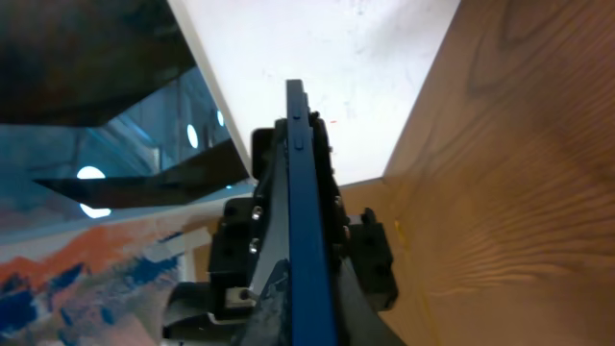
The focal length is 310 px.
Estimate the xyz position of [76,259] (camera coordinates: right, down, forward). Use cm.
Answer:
(-62.6, 24.2, 84.6)

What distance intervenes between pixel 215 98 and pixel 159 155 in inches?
12.29

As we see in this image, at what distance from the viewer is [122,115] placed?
602 millimetres

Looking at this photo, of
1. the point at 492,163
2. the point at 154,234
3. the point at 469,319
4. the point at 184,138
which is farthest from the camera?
the point at 154,234

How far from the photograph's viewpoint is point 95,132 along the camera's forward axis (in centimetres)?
63.1

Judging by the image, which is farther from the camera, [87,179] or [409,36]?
[87,179]

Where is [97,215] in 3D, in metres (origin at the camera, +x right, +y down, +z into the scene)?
(-0.621, 0.132, 0.928)

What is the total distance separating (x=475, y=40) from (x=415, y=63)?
0.113 meters

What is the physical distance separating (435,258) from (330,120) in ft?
1.227

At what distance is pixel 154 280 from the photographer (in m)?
0.830

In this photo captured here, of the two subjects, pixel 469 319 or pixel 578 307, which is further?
pixel 469 319

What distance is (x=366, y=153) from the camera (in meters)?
0.766

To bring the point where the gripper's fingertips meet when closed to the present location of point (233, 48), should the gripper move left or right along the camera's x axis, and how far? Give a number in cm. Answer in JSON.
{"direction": "left", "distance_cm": 9.5}

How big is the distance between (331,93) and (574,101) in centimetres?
32.8

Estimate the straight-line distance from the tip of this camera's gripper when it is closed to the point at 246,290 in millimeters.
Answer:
79

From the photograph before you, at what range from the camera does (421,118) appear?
595mm

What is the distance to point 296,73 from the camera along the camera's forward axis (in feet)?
1.563

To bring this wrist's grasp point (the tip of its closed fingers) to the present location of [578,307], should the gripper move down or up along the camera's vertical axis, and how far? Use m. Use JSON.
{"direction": "down", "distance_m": 0.111}

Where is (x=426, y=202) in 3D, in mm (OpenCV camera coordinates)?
(255, 64, 653)

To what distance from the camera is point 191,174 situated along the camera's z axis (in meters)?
0.840

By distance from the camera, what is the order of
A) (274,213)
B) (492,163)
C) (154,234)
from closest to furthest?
(274,213), (492,163), (154,234)

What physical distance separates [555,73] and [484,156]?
0.503ft

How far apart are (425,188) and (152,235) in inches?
29.13

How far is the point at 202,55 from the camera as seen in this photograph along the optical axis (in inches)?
16.77

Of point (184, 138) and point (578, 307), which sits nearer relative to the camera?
point (578, 307)

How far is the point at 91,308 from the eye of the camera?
2.600ft

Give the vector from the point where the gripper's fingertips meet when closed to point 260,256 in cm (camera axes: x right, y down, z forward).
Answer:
(-1.8, 0.0, 3.3)
